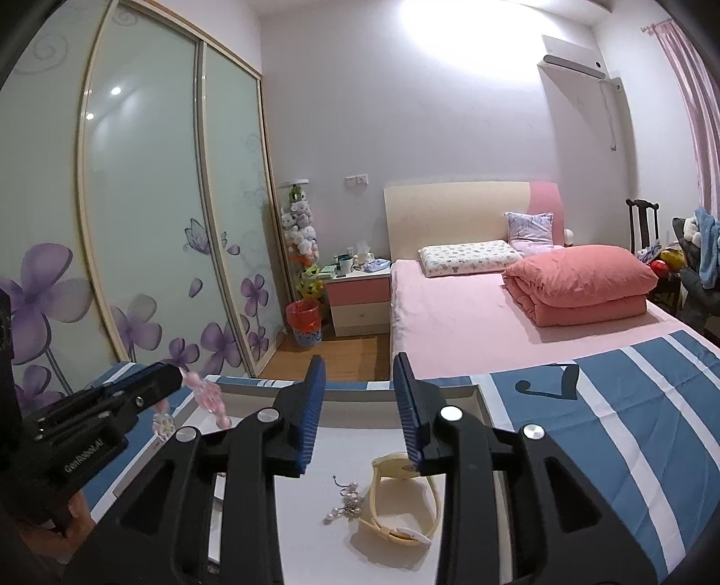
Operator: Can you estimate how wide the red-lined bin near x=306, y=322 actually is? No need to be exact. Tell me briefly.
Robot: 23 cm or so.
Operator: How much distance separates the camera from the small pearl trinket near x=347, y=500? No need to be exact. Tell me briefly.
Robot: 18 cm or so.
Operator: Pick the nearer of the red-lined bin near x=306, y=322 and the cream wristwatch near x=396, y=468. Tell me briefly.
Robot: Looks like the cream wristwatch.
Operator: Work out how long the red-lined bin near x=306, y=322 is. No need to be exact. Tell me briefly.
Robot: About 37 cm.
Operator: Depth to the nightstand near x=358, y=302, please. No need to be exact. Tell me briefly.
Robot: The nightstand near x=358, y=302 sits about 194 cm away.
